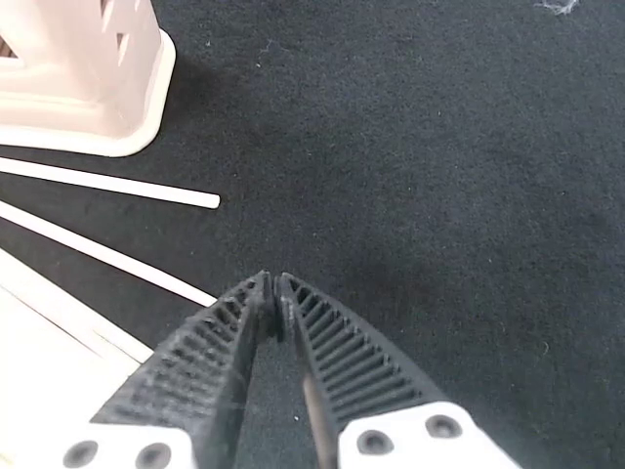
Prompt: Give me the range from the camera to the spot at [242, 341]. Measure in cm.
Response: about 11 cm

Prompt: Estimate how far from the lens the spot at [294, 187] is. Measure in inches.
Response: about 8 in

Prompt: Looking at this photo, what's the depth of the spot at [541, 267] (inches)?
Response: about 8 in

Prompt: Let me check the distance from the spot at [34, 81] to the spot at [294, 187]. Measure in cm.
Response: about 11 cm

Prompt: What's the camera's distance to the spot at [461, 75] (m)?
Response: about 0.23 m

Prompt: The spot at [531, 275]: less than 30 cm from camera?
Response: yes

